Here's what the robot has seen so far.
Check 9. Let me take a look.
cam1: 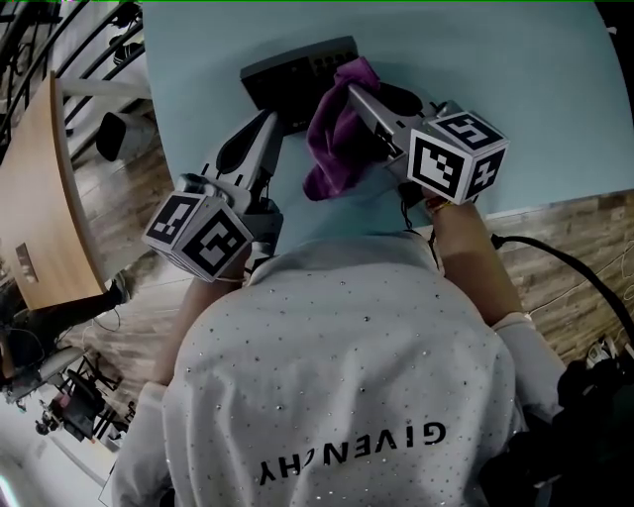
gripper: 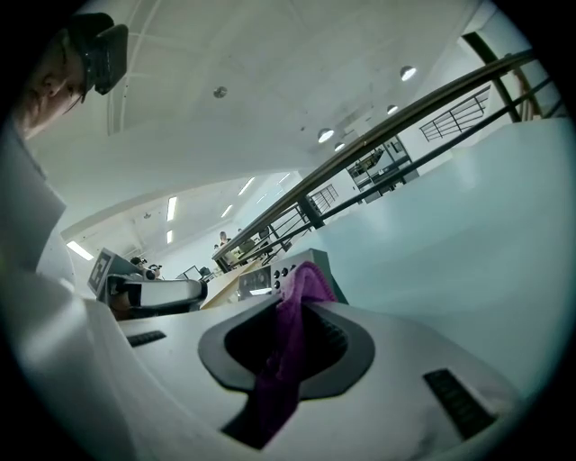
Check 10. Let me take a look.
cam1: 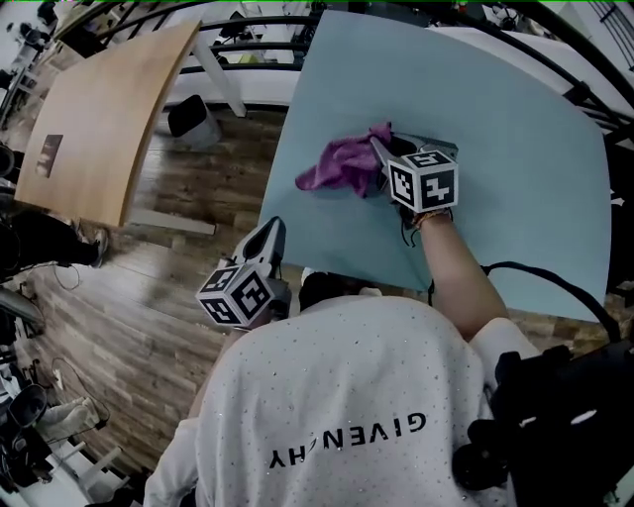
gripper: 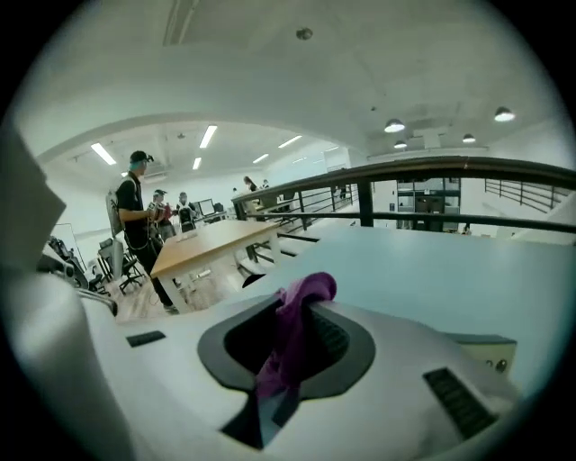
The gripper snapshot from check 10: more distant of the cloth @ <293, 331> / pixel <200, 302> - Pixel <200, 302>
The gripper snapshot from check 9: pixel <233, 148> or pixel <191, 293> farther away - Pixel <233, 148>
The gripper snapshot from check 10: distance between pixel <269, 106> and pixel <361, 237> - 8.3 ft
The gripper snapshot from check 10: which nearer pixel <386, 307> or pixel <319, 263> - Pixel <386, 307>
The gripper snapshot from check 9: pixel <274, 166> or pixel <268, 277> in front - Pixel <268, 277>
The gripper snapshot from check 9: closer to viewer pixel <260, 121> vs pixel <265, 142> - Pixel <260, 121>
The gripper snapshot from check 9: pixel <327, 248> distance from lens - 1.3 ft
